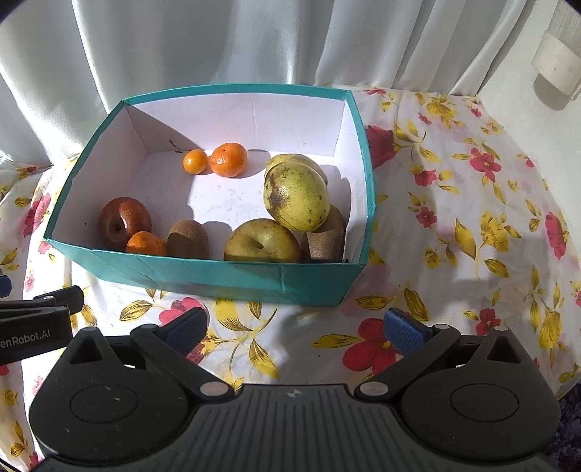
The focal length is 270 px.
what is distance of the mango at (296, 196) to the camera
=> Roughly 21.2 cm from the viewpoint.
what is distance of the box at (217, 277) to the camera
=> Roughly 19.7 cm from the viewpoint.
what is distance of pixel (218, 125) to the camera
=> Roughly 31.0 cm from the viewpoint.
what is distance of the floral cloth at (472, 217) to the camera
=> Roughly 31.4 cm from the viewpoint.
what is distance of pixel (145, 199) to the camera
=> Roughly 31.6 cm from the viewpoint.
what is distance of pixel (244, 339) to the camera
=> Roughly 24.8 cm from the viewpoint.
